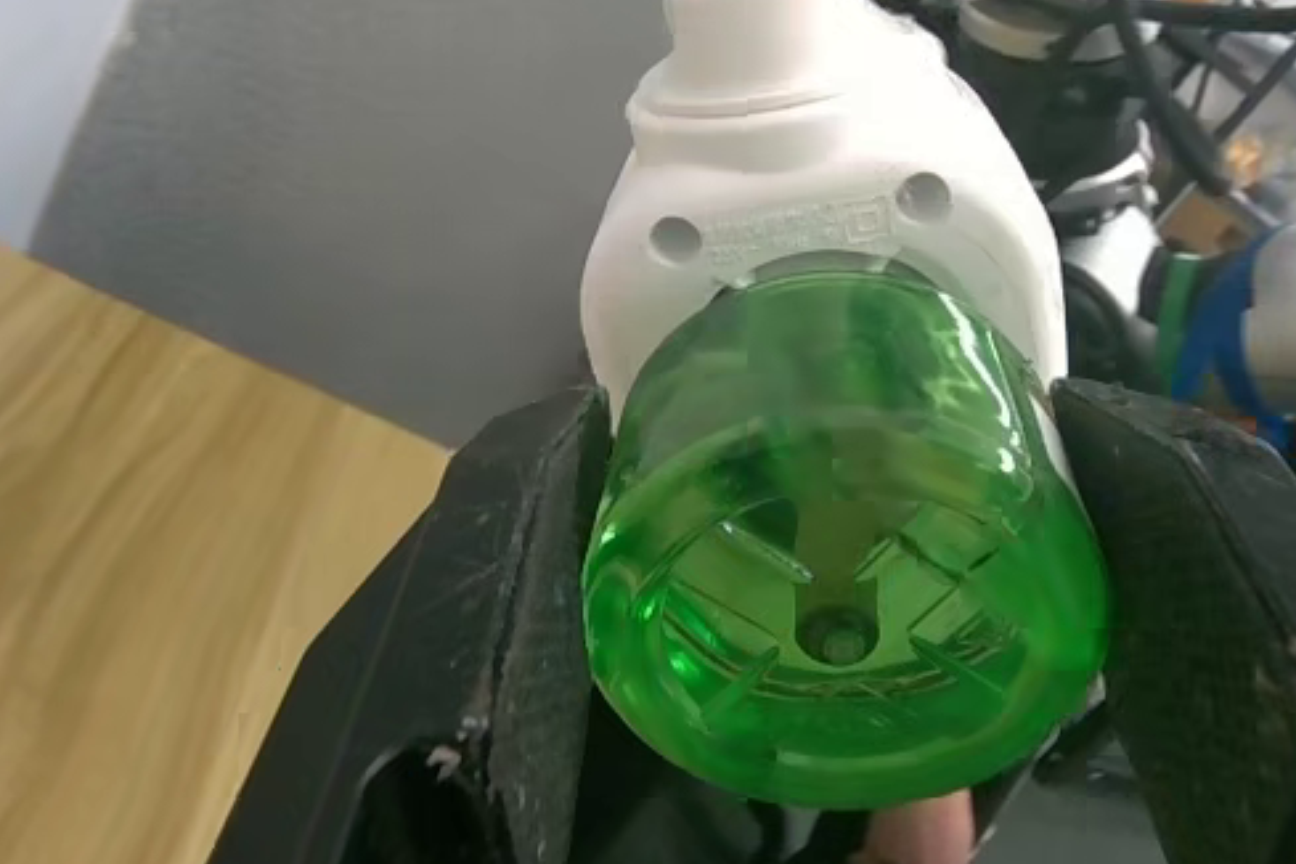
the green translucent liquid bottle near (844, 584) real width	4.0 cm
